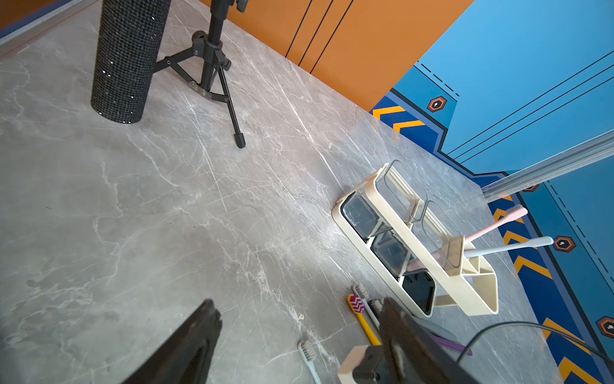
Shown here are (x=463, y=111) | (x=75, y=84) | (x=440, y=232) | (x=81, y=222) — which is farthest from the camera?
(x=463, y=111)

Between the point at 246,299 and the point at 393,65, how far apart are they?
1.869 ft

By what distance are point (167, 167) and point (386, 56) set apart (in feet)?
1.710

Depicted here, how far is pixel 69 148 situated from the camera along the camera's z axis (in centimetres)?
22.8

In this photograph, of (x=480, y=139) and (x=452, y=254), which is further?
(x=480, y=139)

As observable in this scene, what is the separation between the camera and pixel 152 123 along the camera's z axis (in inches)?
11.19

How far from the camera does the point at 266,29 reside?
1.628 ft

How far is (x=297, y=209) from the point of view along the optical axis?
0.338 m

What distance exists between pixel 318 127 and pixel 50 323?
0.435m

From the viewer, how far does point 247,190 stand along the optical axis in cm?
30.9

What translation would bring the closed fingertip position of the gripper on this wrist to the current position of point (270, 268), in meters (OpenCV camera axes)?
(-0.039, 0.045, 0.182)

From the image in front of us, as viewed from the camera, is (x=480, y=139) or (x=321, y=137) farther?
(x=480, y=139)

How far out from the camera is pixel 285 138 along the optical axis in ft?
1.298

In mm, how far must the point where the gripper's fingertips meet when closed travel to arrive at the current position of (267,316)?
183

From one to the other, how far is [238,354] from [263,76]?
436mm

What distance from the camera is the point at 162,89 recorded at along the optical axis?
0.313m

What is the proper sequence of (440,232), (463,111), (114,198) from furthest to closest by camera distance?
(463,111), (440,232), (114,198)

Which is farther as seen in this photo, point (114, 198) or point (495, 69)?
point (495, 69)

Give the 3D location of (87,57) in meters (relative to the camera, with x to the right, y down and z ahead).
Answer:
(-0.278, -0.160, 0.280)

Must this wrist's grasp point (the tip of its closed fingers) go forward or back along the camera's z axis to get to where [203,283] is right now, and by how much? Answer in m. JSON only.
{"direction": "forward", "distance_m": 0.139}

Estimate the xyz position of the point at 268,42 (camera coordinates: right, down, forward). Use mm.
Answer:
(-78, -328, 518)

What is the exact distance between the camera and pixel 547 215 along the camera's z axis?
67.4cm

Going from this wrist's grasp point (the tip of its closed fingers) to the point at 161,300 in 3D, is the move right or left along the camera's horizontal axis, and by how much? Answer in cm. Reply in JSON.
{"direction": "left", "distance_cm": 13.7}

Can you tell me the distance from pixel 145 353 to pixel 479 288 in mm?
422

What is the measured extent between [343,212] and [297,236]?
8.9cm

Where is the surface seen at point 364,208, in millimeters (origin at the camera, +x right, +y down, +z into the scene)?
(103, 30, 349)

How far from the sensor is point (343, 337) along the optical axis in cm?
28.5
